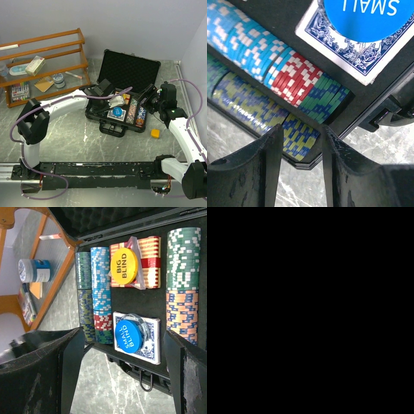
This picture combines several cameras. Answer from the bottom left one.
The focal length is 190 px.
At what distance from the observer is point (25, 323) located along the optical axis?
2.609 feet

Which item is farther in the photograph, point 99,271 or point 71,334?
point 99,271

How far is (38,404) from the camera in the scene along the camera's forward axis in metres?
0.08

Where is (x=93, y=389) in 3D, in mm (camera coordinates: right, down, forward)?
(-25, 215, 518)

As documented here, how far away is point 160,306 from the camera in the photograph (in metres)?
0.24

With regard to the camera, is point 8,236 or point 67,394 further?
point 8,236

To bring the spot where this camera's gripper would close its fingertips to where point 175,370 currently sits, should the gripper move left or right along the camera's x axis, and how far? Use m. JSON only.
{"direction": "right", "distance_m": 0.025}

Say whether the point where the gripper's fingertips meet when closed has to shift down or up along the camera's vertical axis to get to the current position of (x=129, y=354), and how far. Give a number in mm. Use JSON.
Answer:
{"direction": "down", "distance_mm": 53}

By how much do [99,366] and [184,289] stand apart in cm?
33.9

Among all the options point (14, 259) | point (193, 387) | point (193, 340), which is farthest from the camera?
point (14, 259)

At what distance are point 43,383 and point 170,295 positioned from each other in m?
0.17

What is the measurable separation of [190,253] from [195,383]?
0.16 m

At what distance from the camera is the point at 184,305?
0.650 feet

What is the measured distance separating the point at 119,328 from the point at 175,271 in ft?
0.40

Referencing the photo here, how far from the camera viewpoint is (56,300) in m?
0.62

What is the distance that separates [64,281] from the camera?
55.1cm

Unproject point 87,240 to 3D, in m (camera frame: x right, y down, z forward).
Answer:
(-0.028, -0.128, 0.349)

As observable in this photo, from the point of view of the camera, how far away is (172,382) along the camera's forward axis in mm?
112

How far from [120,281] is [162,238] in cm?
7.9

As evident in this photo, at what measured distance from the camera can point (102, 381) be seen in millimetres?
479

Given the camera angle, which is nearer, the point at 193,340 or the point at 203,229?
the point at 203,229

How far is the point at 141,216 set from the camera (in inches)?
9.72

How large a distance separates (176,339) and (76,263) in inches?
11.40

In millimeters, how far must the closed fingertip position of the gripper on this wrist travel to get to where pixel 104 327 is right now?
182

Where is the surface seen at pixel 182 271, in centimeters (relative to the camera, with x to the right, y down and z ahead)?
(8.6, -4.2, 19.3)

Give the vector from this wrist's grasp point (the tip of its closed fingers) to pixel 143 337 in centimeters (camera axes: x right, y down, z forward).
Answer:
(3.9, 1.9, 10.9)

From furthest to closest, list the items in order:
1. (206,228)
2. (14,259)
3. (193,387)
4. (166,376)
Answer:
(14,259) > (166,376) > (206,228) > (193,387)
